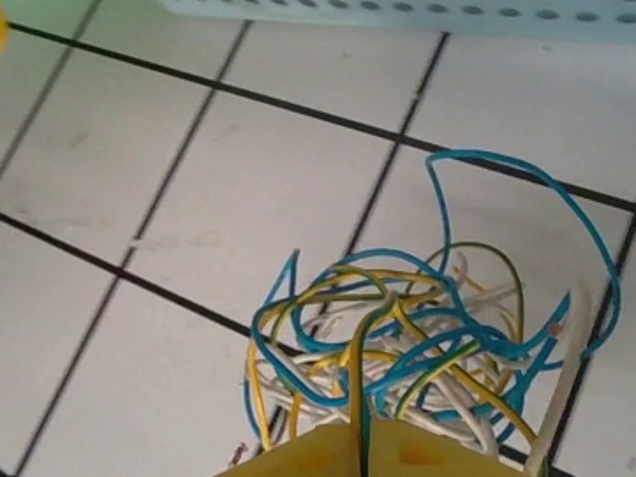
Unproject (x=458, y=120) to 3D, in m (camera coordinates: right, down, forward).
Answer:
(0.059, -0.050, 0.288)

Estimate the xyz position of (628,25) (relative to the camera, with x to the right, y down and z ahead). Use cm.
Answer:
(11.8, -8.1, 25.5)

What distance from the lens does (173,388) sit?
0.973 ft

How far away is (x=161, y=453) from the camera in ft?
0.951

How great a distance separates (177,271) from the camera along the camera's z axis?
12.33 inches

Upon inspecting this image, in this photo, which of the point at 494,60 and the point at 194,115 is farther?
the point at 194,115

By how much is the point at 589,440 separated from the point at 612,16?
155 mm

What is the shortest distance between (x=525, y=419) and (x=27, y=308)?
9.11 inches

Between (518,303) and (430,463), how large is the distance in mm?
188

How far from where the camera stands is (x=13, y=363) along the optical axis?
0.328 m

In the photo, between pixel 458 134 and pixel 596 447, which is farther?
pixel 458 134

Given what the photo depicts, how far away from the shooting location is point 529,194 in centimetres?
26.9

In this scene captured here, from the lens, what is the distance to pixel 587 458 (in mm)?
235

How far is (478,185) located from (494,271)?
0.036m

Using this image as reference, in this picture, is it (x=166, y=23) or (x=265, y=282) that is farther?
(x=166, y=23)

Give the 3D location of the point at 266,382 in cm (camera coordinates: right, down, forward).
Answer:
(-2.0, 5.6, 27.4)

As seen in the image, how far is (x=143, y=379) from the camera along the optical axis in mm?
303

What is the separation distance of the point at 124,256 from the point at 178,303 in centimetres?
3.9

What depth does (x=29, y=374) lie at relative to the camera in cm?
32.4

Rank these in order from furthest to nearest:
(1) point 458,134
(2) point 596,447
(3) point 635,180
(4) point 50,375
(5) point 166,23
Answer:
(5) point 166,23 > (4) point 50,375 > (1) point 458,134 > (3) point 635,180 > (2) point 596,447

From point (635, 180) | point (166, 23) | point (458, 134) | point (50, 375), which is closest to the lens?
point (635, 180)

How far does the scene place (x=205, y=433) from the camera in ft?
0.936

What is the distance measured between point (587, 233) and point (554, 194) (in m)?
0.020
